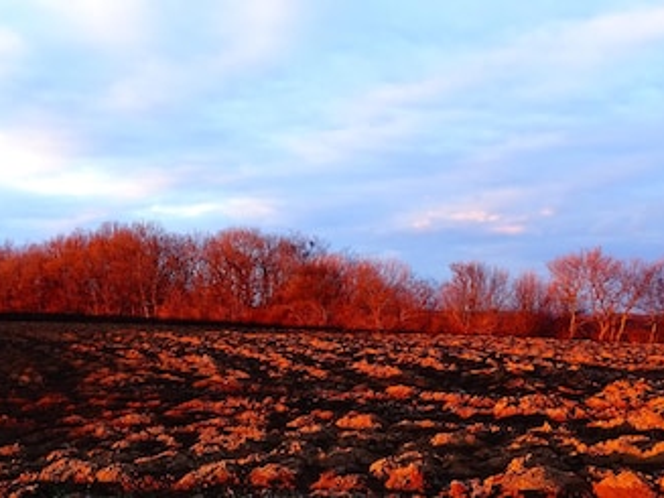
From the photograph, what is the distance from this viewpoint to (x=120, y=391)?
59.3 feet

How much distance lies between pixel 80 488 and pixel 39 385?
10304 millimetres

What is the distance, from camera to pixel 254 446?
11502mm

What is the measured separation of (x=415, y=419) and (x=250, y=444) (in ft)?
11.7

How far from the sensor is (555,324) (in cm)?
6802

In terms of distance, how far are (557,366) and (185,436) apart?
571 inches

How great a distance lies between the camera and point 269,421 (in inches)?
544

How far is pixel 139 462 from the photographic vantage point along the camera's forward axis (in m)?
10.5

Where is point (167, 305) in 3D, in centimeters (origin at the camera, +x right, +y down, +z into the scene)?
(-1623, 563, 7823)

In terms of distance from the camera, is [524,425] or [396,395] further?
[396,395]

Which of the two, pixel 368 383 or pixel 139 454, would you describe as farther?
pixel 368 383

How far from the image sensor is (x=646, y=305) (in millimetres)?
68332

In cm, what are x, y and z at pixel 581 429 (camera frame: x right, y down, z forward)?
(376, 275, 1275)

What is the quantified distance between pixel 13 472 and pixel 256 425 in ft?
14.1

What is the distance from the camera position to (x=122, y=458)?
10884 millimetres

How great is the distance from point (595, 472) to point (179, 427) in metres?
6.61

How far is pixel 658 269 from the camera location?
7009 centimetres

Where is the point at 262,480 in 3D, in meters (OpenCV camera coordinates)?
(-0.84, 2.79, 9.66)

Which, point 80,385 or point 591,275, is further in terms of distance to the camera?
point 591,275

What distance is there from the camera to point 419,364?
2382 centimetres

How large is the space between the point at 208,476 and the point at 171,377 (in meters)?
11.1

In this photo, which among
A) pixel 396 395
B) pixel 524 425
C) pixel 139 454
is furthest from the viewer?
pixel 396 395

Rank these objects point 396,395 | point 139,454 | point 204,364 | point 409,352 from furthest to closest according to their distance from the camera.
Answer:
1. point 409,352
2. point 204,364
3. point 396,395
4. point 139,454
